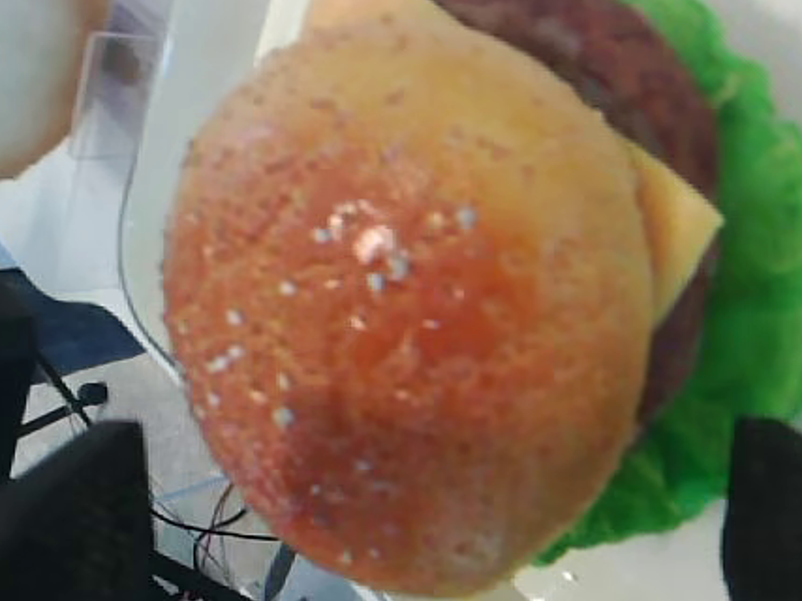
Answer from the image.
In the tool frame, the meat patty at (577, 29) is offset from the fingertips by 22 mm right, 54 mm up and 42 mm forward.
